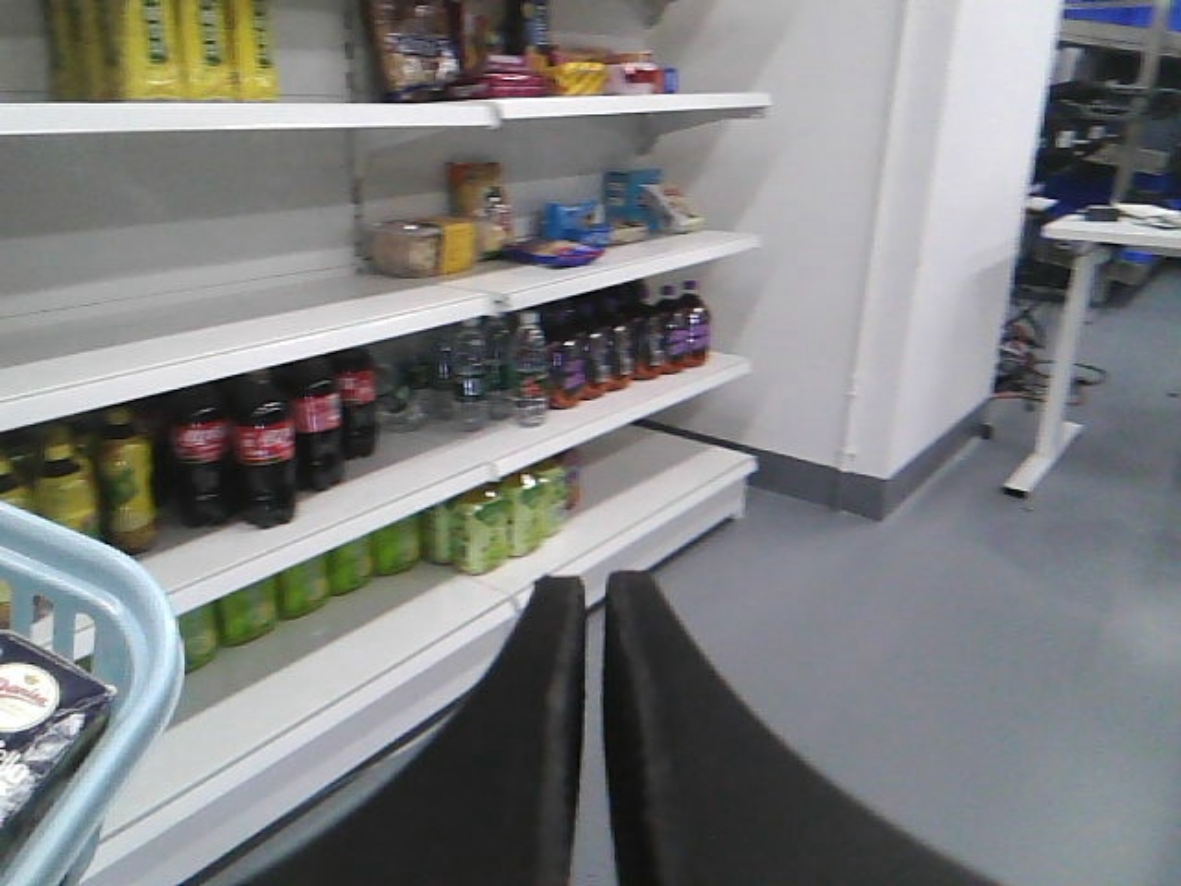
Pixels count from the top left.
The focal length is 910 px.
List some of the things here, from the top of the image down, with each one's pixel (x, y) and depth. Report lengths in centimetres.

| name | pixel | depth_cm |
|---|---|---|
| yellow box | [571, 78] | 162.3 |
| yellow box | [458, 235] | 164.3 |
| white table | [1095, 240] | 226.6 |
| clear plastic bottle | [499, 336] | 174.7 |
| clear plastic bottle | [528, 346] | 171.0 |
| clear plastic bottle | [469, 347] | 170.6 |
| dark soda bottle | [355, 370] | 151.3 |
| dark soda bottle | [310, 383] | 141.3 |
| dark soda bottle | [200, 425] | 127.7 |
| dark soda bottle | [264, 431] | 128.8 |
| yellow bottle | [124, 462] | 118.9 |
| yellow bottle | [63, 495] | 109.2 |
| green bottle | [395, 547] | 166.8 |
| green bottle | [349, 563] | 159.1 |
| green bottle | [303, 587] | 152.0 |
| green bottle | [244, 615] | 144.2 |
| light blue plastic basket | [137, 648] | 30.4 |
| black packaged item | [52, 711] | 26.7 |

